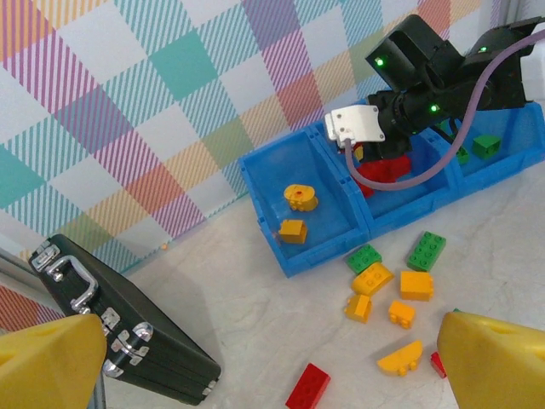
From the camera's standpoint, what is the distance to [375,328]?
487mm

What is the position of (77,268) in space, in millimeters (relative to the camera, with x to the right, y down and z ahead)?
(-254, 84, 444)

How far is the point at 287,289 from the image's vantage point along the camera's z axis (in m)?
0.58

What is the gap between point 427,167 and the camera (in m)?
0.56

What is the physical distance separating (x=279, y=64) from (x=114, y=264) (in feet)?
1.80

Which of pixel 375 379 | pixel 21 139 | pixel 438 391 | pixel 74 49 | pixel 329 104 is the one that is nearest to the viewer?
pixel 438 391

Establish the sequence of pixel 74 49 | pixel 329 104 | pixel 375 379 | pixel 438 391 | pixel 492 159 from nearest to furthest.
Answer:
pixel 438 391 < pixel 375 379 < pixel 74 49 < pixel 492 159 < pixel 329 104

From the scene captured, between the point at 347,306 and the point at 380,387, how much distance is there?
12.0 cm

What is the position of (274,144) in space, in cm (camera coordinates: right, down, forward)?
(1.3, -11.8, 64.7)

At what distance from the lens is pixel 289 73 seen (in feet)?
2.14

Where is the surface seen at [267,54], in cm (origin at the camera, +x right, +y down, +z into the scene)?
(0.0, -27.7, 61.0)

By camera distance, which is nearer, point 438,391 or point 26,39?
point 438,391

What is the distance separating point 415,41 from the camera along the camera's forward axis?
14.10 inches

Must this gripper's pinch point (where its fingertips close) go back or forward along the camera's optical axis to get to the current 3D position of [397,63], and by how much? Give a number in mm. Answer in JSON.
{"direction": "forward", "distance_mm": 287}

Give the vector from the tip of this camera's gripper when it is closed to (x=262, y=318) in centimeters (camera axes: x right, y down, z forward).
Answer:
(-0.9, 15.3, 46.6)

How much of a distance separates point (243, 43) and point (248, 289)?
17.06 inches

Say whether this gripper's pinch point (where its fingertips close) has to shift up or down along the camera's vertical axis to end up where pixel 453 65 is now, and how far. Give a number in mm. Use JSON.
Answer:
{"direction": "up", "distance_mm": 192}

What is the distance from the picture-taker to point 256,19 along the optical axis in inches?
22.26

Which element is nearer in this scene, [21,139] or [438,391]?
[438,391]

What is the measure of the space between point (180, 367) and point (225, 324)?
0.15m

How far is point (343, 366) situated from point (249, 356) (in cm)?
14.8

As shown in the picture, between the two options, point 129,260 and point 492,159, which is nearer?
point 492,159

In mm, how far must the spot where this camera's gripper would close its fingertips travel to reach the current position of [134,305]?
381

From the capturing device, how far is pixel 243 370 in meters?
0.52

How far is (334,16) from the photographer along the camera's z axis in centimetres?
62.3

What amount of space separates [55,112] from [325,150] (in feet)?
1.45

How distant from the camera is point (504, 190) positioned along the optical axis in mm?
550
